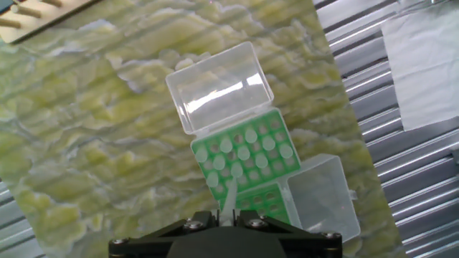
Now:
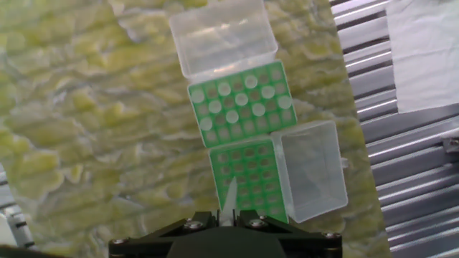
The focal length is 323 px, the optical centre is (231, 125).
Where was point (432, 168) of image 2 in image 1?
[445, 179]
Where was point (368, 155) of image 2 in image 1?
[377, 175]
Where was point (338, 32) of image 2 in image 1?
[335, 58]
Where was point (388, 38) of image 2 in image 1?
[387, 58]
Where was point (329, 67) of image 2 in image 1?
[329, 94]
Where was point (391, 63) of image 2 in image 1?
[392, 82]
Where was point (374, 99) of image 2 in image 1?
[378, 120]
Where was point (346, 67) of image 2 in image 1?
[346, 91]
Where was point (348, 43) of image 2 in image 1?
[347, 67]
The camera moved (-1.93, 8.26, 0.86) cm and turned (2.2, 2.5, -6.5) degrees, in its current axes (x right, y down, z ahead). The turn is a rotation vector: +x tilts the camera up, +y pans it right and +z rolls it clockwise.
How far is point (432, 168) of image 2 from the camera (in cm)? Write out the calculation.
In image 1: (445, 179)
Lens distortion: small
Corrected for the turn = (445, 179) rotated by (-2.2, -2.5, 6.5) degrees = (419, 213)
Disparity in y = 213 - 168 = 45 px
Pixels from centre = 213 - 125 = 88 px
Depth = (focal length * move down - pixels from centre * move ahead) / disparity = (323 * 8.26 - 88 * 0.86) / 45 = (2667.98 - 75.68) / 45 = 2592.3 / 45 = 57.6 cm
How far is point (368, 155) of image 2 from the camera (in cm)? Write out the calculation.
In image 1: (377, 175)
Lens distortion: small
Corrected for the turn = (377, 175) rotated by (-2.2, -2.5, 6.5) degrees = (354, 202)
Disparity in y = 202 - 155 = 47 px
Pixels from centre = 202 - 125 = 77 px
Depth = (focal length * move down - pixels from centre * move ahead) / disparity = (323 * 8.26 - 77 * 0.86) / 47 = (2667.98 - 66.22) / 47 = 2601.76 / 47 = 55.4 cm
